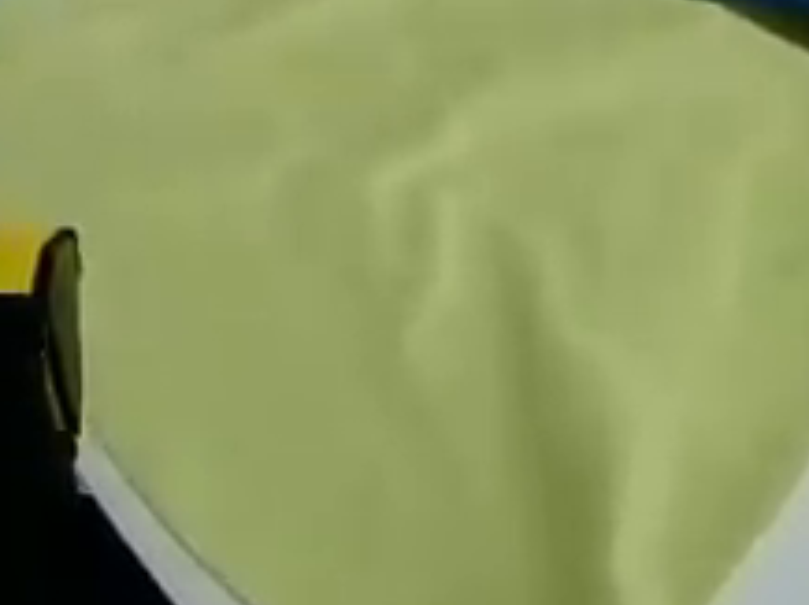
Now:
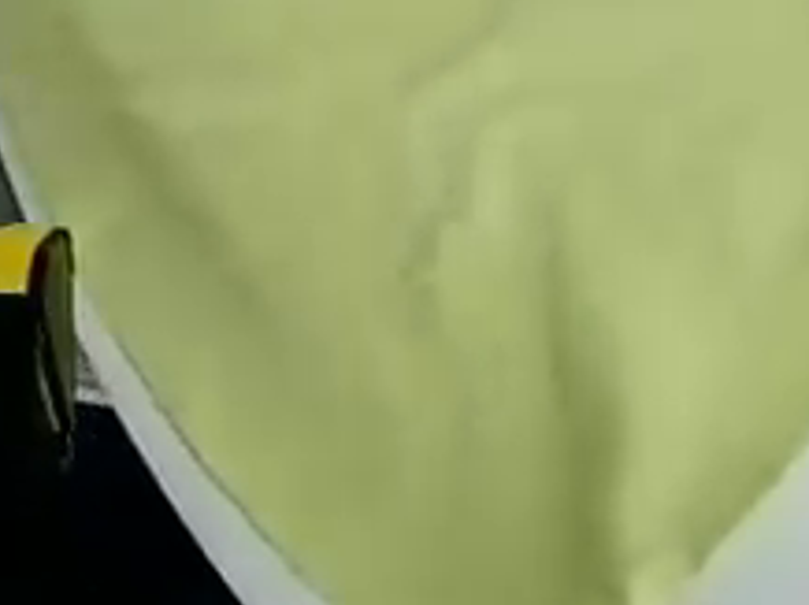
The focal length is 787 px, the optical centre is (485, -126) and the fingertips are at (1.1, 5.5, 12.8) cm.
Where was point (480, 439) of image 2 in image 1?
[464, 500]
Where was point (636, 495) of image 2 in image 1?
[625, 550]
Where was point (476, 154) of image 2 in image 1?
[436, 215]
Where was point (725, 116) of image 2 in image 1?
[680, 167]
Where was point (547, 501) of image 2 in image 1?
[536, 560]
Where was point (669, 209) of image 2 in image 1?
[636, 260]
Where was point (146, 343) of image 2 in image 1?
[117, 427]
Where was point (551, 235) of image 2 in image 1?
[517, 293]
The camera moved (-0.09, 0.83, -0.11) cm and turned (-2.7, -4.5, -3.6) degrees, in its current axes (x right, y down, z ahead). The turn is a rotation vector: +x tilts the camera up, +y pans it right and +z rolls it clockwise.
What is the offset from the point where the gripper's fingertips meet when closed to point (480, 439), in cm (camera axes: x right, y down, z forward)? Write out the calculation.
In image 1: (464, 500)
Lens distortion: too large to triangulate
Depth by eye ≈ 15.0 cm
Right of the camera ≈ -0.1 cm
Down from the camera ≈ 13.3 cm
Offset = (right, down, depth) - fingertips = (-0.1, 13.3, 15.0) - (1.1, 5.5, 12.8) = (-1.2, 7.8, 2.2) cm
If I closed now, would that point be between the fingertips? no
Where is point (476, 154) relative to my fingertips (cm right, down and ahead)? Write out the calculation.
In image 1: (436, 215)
Lens distortion: too large to triangulate
Depth by eye ≈ 21.4 cm
Right of the camera ≈ -0.2 cm
Down from the camera ≈ 8.0 cm
Offset = (right, down, depth) - fingertips = (-0.2, 8.0, 21.4) - (1.1, 5.5, 12.8) = (-1.3, 2.5, 8.6) cm
If I closed now, would that point be between the fingertips? no
